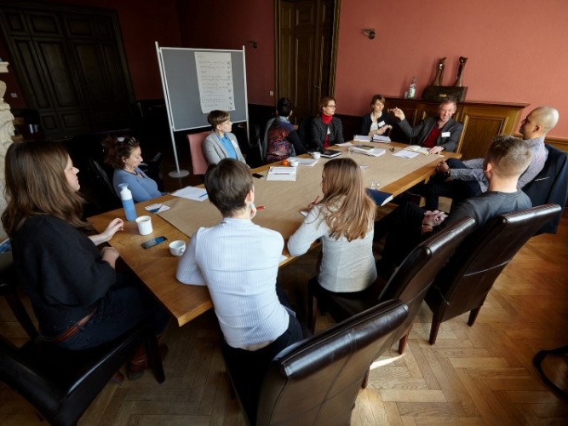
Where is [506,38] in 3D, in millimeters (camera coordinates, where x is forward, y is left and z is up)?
(3461, -2595, 2034)

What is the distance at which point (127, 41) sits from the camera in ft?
21.6

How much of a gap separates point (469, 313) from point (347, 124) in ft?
12.5

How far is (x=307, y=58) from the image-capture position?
526 centimetres

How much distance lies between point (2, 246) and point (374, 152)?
3026mm

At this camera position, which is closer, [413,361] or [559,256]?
[413,361]

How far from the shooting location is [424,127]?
3429 millimetres

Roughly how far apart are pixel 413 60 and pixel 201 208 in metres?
3.88

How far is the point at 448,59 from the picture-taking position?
386 centimetres

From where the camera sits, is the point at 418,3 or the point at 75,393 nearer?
the point at 75,393

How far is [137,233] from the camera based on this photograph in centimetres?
153

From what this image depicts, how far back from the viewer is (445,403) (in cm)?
148

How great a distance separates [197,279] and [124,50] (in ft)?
24.2

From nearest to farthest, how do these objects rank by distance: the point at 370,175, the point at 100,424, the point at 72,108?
the point at 100,424
the point at 370,175
the point at 72,108

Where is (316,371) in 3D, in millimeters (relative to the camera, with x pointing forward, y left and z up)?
(633, -69, -338)

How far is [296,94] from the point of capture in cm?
564

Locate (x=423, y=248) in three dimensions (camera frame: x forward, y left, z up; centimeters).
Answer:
(105, -49, -12)

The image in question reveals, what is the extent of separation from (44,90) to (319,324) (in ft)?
23.3

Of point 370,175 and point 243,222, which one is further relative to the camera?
point 370,175

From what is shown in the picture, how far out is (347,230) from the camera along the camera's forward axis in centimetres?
131

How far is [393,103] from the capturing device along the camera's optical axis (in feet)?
14.1

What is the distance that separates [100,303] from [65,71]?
683cm

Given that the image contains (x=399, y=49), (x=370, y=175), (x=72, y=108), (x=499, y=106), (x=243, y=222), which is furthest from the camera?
(x=72, y=108)
